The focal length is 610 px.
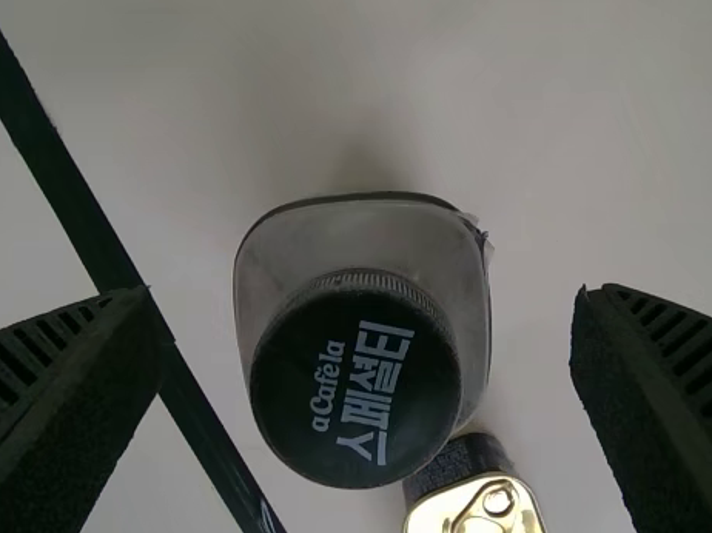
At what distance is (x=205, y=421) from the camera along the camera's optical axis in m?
0.289

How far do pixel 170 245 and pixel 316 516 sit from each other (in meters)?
0.146

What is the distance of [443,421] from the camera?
0.112m

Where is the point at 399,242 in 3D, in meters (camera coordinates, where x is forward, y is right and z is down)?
(0.135, 0.010, -0.005)

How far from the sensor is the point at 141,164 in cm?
27.1

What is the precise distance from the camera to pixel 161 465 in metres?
0.294

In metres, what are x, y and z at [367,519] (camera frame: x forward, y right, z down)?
(0.294, 0.006, 0.123)

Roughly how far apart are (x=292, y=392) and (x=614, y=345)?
0.056 m

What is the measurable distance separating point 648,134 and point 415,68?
108 millimetres

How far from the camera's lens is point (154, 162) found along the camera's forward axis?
0.889ft

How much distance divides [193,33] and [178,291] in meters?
0.112

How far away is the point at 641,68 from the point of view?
25.5 cm

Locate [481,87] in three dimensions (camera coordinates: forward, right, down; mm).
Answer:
(259, 55, -78)

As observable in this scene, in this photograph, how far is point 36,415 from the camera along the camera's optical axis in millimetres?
82

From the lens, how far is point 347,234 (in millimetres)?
137

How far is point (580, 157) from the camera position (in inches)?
10.32

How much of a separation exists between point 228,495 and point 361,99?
0.195 metres

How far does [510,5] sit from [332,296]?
19.9 centimetres

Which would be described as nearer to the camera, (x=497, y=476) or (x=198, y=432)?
(x=497, y=476)
